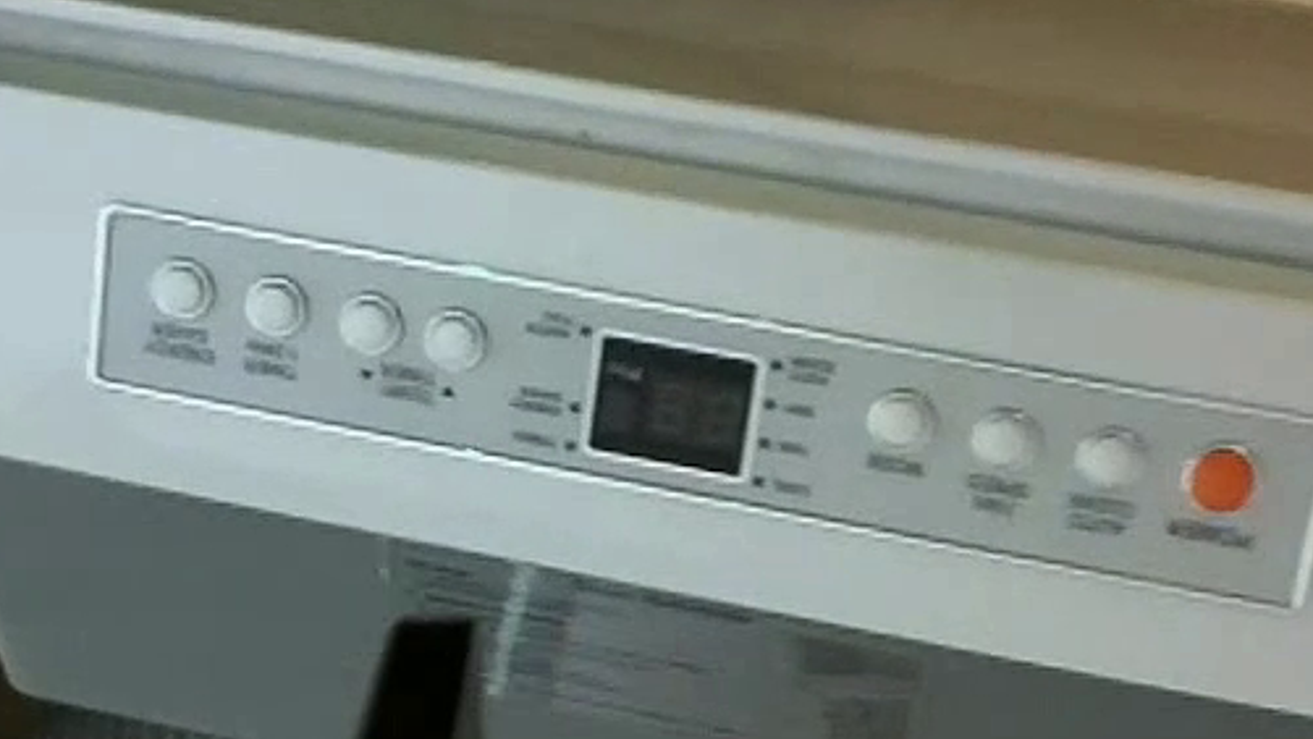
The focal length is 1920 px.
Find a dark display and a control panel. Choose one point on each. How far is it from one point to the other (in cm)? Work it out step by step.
Dark display: pixel (672, 407), depth ~ 48.3 cm
Control panel: pixel (834, 436), depth ~ 47.8 cm
Gap across the image ~ 4.1 cm
Depth gap = 48.3 - 47.8 = 0.5 cm
Straight-line distance = sqrt(gap across the image**2 + depth gap**2) = sqrt(4.1**2 + 0.5**2) = 4.1 cm
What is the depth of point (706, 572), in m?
0.50
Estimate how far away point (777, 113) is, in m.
0.46
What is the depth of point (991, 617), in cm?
48.5
